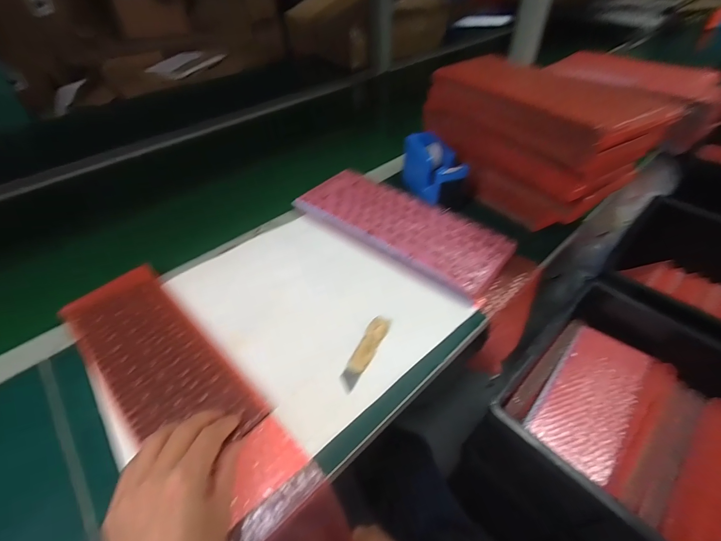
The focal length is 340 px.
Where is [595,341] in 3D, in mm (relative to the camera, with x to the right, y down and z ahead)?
(513, 155, 745)

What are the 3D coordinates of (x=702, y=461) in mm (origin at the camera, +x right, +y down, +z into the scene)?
(586, 327, 585)

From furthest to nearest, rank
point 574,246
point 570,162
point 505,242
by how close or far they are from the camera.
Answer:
point 574,246
point 505,242
point 570,162

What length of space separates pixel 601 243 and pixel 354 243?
3.930 feet

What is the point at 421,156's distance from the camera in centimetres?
54.4

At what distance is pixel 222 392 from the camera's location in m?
0.331

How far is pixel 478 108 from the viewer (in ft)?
1.510

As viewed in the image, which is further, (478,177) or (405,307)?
(478,177)

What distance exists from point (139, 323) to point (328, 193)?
314 millimetres

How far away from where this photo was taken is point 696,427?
616 mm

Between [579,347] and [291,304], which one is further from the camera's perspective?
[579,347]

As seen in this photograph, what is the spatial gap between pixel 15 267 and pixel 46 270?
1.81 inches

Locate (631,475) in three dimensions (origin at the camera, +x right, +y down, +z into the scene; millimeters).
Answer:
(454, 342, 573)

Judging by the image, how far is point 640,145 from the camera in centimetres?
37.5

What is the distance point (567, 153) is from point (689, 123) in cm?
44.6

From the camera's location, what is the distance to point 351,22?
3.441 ft

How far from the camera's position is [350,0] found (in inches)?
41.45

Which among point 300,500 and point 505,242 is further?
point 505,242

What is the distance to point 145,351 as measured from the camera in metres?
0.366

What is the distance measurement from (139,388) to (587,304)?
0.899 meters

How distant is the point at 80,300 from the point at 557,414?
762 millimetres

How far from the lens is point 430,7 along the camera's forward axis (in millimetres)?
1245

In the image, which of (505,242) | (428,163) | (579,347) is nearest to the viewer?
(505,242)
